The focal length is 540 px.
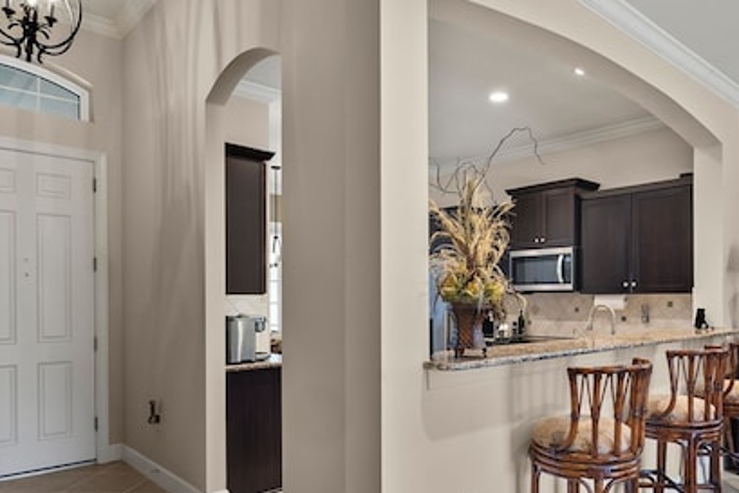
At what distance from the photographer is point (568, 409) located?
8.39 ft

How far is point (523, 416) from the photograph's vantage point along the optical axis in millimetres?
2323

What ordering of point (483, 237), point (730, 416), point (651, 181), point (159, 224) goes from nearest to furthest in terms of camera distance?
point (483, 237) < point (730, 416) < point (159, 224) < point (651, 181)

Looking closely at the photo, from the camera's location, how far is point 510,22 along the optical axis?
8.39 ft

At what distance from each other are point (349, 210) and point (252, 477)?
2225 mm

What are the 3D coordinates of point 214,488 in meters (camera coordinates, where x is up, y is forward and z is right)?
(-1.45, 3.23, -0.91)

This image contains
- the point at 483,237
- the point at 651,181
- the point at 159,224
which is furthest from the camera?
the point at 651,181

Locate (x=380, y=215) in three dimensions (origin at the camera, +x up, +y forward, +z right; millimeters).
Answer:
(102, 1925, 45)

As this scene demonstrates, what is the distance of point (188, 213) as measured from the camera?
11.8ft

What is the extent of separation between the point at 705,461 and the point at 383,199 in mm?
3504

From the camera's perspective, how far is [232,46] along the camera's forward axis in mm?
3157

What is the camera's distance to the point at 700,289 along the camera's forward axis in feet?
13.1

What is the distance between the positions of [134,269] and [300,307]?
7.74ft

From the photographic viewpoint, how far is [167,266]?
3846 millimetres

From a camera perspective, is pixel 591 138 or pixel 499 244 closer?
pixel 499 244

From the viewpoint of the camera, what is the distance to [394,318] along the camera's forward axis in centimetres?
192

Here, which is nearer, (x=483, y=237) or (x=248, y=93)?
(x=483, y=237)

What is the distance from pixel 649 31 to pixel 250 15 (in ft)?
7.56

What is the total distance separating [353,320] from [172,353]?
2164mm

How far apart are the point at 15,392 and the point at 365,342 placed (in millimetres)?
3389

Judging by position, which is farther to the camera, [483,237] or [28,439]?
[28,439]

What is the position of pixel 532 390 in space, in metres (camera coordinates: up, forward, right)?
(-0.66, 2.37, 0.75)

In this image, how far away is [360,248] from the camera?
199 cm
